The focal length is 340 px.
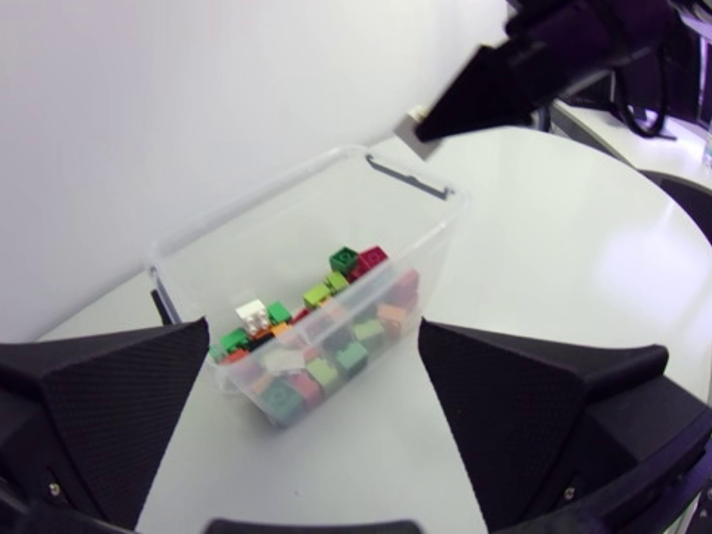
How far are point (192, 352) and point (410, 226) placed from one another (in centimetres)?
33.4

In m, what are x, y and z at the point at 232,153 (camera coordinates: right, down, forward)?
(-0.224, -0.208, 0.560)

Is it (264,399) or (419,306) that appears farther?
(419,306)

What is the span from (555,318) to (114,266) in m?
0.707

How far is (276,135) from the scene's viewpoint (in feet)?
2.008

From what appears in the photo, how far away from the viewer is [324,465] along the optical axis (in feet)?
0.982

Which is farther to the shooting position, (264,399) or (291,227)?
(291,227)

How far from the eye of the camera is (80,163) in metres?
0.362

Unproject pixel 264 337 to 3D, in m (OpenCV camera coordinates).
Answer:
(-0.104, 0.083, 0.376)

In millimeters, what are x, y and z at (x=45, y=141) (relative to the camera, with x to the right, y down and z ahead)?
(-438, -173, 299)

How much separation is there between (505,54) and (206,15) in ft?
1.624

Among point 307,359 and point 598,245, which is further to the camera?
point 598,245

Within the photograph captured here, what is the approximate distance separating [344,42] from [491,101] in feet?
2.003

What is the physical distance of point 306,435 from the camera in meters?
0.323

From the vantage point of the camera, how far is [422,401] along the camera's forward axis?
13.64 inches

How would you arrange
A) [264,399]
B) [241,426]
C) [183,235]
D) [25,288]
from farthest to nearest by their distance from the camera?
[25,288] > [241,426] > [183,235] > [264,399]

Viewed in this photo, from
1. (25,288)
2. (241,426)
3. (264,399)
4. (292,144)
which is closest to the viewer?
(264,399)

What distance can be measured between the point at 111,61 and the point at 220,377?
46.8cm

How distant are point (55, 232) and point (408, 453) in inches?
22.95

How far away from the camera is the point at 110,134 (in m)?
0.378

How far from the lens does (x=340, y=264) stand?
1.442 ft

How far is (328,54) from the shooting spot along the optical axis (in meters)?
0.595

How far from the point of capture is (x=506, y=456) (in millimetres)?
62
